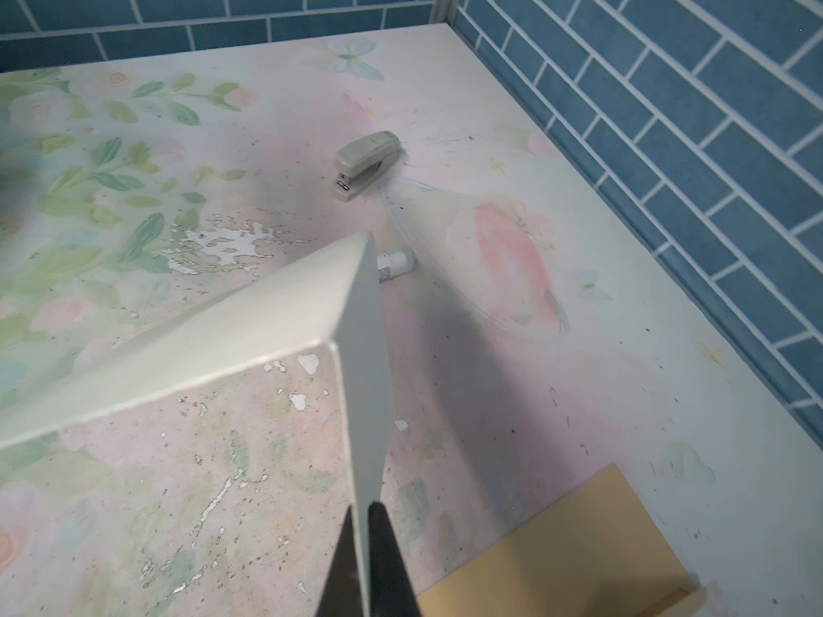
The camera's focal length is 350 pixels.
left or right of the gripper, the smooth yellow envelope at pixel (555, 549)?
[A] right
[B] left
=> [A] right
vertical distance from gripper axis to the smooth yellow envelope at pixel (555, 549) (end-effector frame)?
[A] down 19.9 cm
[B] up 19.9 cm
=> [A] down 19.9 cm
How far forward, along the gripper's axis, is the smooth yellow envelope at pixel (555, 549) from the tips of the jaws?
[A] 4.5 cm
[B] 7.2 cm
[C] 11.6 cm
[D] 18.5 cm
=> [C] 11.6 cm
